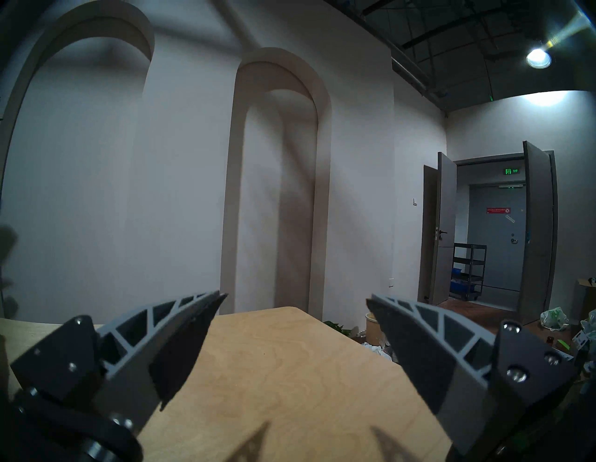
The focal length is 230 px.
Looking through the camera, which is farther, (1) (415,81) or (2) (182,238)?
(1) (415,81)

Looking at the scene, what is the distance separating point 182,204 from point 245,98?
92.2 cm

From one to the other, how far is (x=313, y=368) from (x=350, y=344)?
0.083 meters

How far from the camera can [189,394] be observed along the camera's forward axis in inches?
7.25

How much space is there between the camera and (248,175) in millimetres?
1581

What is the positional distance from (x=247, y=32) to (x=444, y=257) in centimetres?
345.1

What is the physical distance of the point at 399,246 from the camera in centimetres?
271.4

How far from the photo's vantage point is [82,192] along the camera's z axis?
1037 millimetres

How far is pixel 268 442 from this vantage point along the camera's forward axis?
0.464ft

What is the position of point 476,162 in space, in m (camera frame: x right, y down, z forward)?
(2.926, -1.098, 3.250)

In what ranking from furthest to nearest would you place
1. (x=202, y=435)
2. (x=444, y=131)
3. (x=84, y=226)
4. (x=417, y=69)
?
(x=444, y=131)
(x=417, y=69)
(x=84, y=226)
(x=202, y=435)

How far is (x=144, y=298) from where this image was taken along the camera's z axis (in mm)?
1082

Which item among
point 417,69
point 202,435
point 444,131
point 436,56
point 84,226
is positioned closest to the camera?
point 202,435

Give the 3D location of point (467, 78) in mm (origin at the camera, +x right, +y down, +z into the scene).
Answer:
(3620, -3198, 3908)

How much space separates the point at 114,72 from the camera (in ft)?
3.486

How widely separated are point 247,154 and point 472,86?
532.8 centimetres

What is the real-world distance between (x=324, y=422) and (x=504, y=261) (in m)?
6.102

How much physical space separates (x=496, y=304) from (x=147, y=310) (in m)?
4.720

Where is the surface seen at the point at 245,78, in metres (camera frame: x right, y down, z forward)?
(-0.354, -1.100, 1.536)

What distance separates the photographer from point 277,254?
1725 millimetres

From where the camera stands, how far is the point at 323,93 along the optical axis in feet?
5.833

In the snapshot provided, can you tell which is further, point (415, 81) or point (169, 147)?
point (415, 81)

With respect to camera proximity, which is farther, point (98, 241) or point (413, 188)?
point (413, 188)
